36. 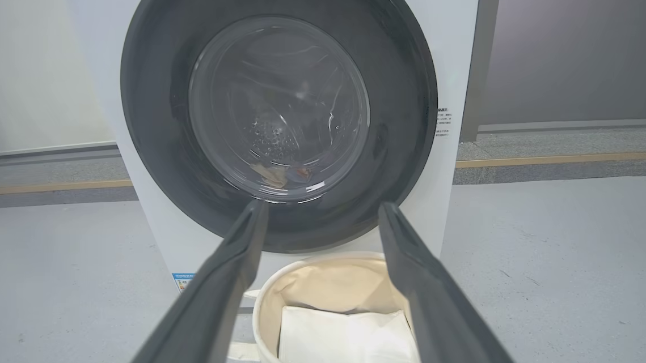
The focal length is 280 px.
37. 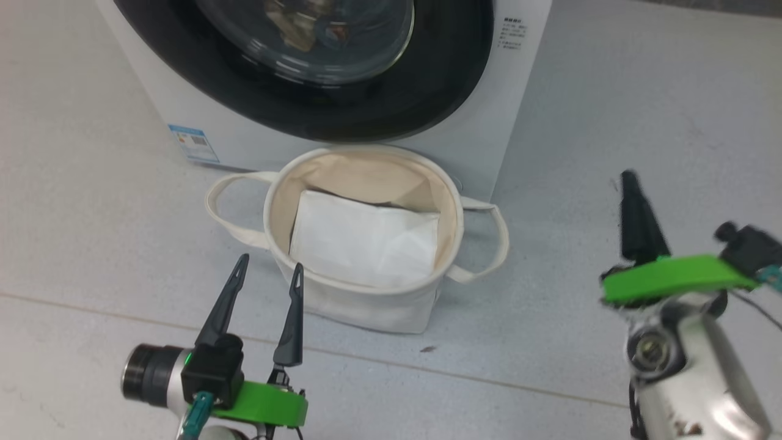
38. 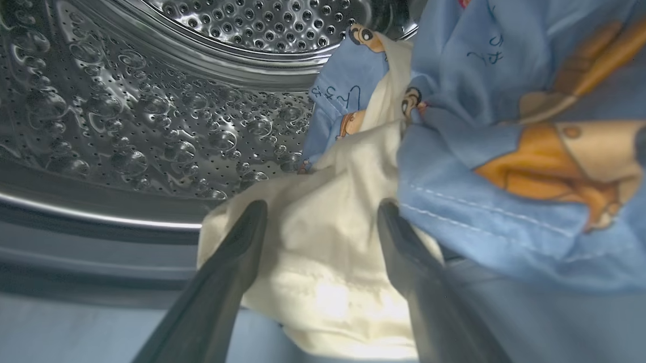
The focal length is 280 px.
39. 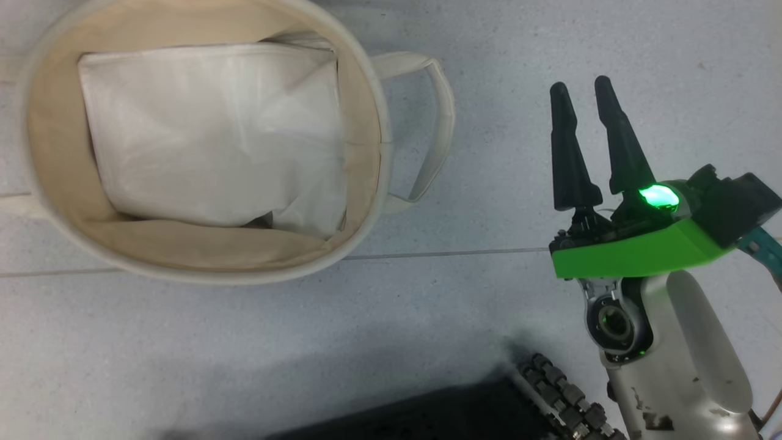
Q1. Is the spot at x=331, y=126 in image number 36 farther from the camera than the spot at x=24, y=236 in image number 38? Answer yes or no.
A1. yes

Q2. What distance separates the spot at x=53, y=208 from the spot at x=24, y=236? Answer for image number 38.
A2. approximately 0.6 in

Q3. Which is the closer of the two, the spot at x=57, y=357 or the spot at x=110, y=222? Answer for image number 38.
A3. the spot at x=57, y=357

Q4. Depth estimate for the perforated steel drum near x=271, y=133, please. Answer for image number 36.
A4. approximately 20.6 in

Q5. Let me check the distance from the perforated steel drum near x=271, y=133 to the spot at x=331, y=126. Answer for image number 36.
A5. approximately 4.6 in

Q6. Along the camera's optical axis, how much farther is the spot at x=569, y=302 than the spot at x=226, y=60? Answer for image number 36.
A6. approximately 8.2 in

